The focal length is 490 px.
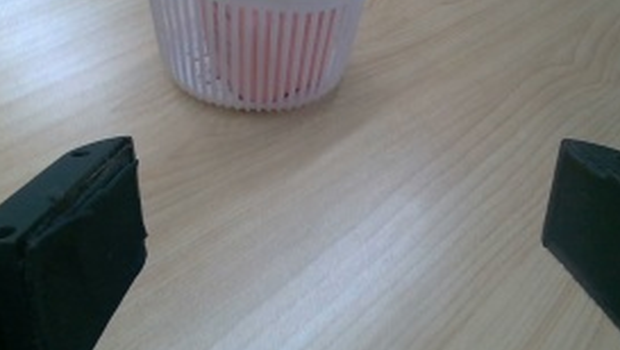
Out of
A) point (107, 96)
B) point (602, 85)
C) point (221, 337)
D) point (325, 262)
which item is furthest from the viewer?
point (602, 85)

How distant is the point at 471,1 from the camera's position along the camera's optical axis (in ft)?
1.36

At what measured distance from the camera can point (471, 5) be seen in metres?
0.41

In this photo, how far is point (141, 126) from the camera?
30.4 cm

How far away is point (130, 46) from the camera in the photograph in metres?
0.35

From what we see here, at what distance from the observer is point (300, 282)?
0.25 meters

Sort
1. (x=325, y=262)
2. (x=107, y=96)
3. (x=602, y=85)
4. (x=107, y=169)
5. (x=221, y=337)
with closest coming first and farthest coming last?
(x=107, y=169) < (x=221, y=337) < (x=325, y=262) < (x=107, y=96) < (x=602, y=85)

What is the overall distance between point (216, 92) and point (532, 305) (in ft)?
0.70

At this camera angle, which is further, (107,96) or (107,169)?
(107,96)

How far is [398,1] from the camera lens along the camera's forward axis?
40.7 centimetres

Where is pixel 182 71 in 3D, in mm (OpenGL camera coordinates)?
(-77, 63, -300)

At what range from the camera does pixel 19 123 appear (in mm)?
300

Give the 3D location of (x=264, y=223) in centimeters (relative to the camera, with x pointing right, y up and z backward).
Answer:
(-2.5, -2.6, -26.8)

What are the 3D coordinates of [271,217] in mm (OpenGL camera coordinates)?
(-21, -23, -271)

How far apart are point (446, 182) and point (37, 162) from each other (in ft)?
0.78

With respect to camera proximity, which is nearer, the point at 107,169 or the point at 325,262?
the point at 107,169

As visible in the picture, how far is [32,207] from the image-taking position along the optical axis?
72 millimetres

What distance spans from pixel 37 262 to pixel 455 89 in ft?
1.05

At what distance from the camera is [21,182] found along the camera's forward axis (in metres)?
0.27

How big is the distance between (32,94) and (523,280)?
1.031ft

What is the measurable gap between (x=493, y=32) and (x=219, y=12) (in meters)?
0.24

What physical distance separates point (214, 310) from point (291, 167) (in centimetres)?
9.6

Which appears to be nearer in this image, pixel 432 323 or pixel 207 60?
pixel 432 323
